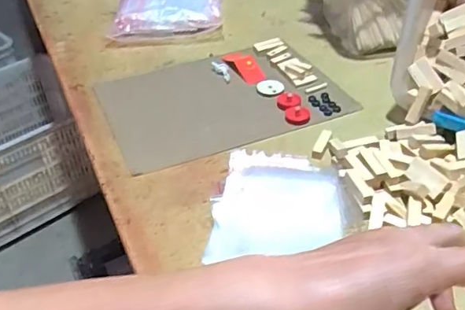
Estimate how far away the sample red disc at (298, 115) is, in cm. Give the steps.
Endpoints: (284, 115), (310, 115)
Real size ≈ 3.1 cm
Size in pixels = 310 − 284 = 26 px
Focal length ≈ 520 px
Depth = focal length × real size / size in pixels = 520 × 3.1 / 26 = 62.0 cm
